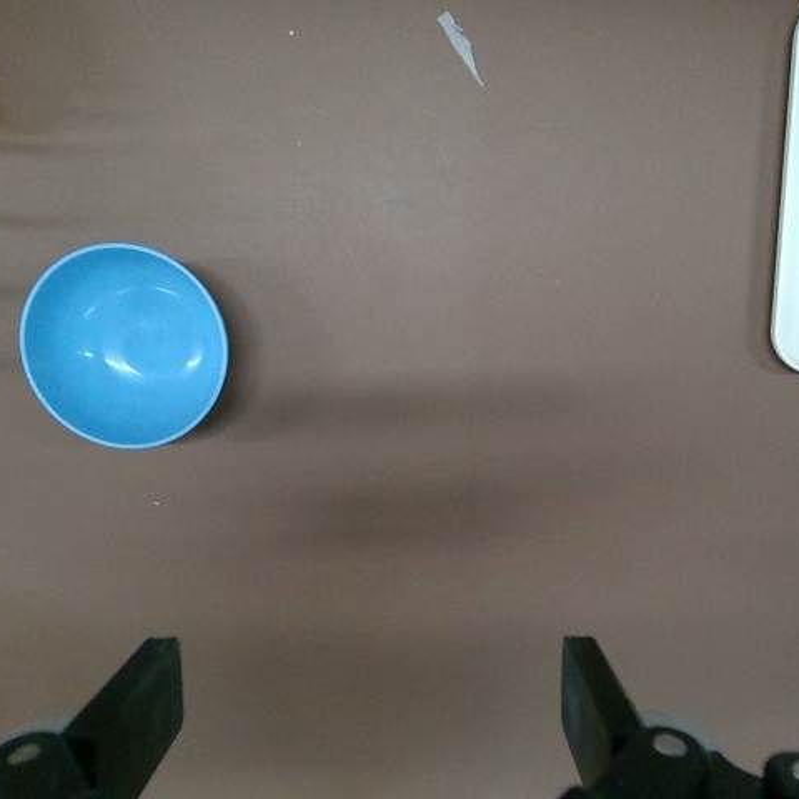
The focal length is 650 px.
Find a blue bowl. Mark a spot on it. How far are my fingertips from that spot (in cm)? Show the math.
Where the fingertips would meet: pixel (374, 650), depth ≈ 16.4 cm
Blue bowl: pixel (122, 328), depth ≈ 45.7 cm
Forward = object depth − fingertip depth = 45.7 − 16.4 = 29.3 cm
Right of the fingertips ≈ -19.8 cm
Down from the fingertips ≈ -11.8 cm
Total distance = √(forward² + right² + down²) = √(29.3² + (-19.8)² + (-11.8)²) = 37.3 cm
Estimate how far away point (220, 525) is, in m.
0.50
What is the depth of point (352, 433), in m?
0.49
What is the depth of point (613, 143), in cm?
45.3
